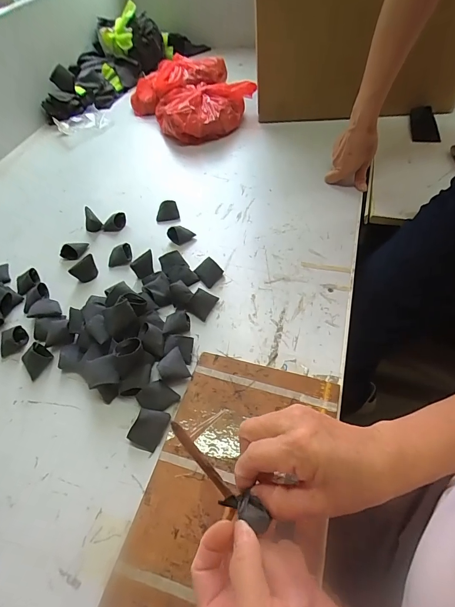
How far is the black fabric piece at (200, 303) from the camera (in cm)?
50.2
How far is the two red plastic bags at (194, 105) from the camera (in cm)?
86.4
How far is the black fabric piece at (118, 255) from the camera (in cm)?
58.1
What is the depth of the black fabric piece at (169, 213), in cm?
63.9
